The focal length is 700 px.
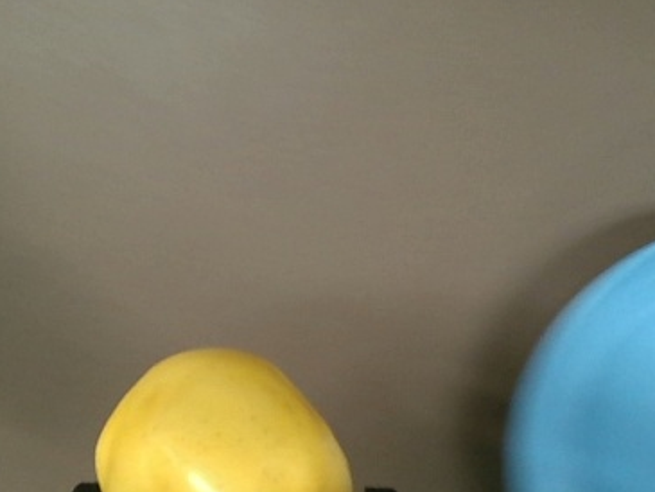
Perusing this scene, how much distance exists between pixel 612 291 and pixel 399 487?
12.9 cm

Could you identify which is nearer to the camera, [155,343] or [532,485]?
[532,485]

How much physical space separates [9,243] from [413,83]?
0.662 ft

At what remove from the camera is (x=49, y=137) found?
317 millimetres

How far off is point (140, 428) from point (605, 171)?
241 millimetres

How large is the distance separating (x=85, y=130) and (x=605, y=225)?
236mm

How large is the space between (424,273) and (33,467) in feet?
0.700

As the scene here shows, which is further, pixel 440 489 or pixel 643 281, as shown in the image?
pixel 440 489

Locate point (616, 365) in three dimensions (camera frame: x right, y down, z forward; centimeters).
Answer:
(12.5, 5.2, 30.7)

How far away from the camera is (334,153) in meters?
0.311

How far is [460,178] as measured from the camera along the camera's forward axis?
309 mm

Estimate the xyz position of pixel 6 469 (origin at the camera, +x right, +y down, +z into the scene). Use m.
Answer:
(-0.161, 0.112, 0.333)

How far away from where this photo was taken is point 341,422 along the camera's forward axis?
1.056 ft

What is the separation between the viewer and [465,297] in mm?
313

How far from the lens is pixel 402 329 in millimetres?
316

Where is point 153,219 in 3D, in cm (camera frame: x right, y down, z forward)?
(-8.1, -1.2, 31.8)

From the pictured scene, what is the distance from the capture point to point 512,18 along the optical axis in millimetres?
302

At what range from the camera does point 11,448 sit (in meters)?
0.332

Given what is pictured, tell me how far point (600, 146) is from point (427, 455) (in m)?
0.156

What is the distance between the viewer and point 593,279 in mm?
309
